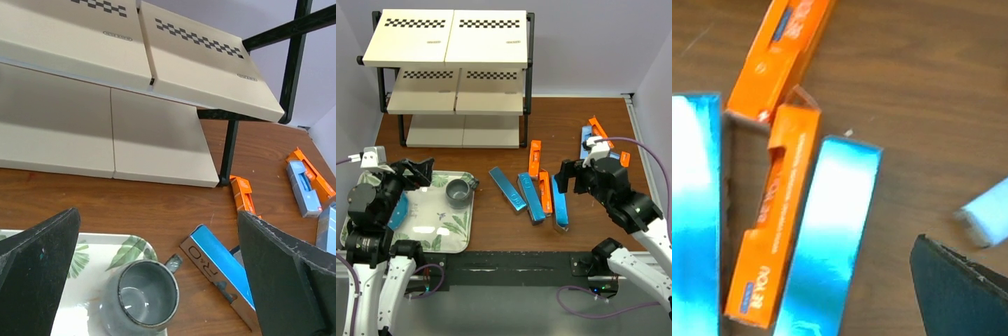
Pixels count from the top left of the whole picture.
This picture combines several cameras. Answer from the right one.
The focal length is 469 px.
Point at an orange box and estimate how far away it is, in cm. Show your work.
Location: (772, 219)
Endpoints: (746, 323), (806, 98)
Apparent span = sqrt((806 - 746)^2 + (323 - 98)^2) = 233 px
Physical span ≈ 16.8 cm
Distance = focal length * physical span / apparent span = 469 * 16.8 / 233 = 33.8 cm
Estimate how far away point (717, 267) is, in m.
0.324
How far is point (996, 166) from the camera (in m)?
0.349
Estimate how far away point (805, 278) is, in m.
0.308
